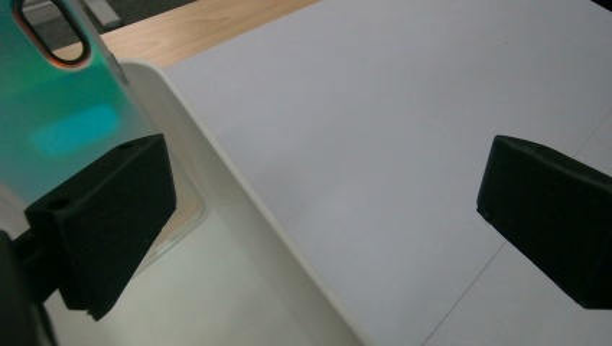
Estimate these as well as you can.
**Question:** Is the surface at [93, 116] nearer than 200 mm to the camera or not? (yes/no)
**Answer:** Yes

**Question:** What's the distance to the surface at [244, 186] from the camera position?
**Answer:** 129 mm

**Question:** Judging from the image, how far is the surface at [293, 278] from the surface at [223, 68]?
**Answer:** 217 mm

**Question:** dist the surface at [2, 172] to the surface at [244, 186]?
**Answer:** 119 mm

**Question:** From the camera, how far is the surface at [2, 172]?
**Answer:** 146 mm

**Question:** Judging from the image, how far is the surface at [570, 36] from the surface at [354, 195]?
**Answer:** 368 mm

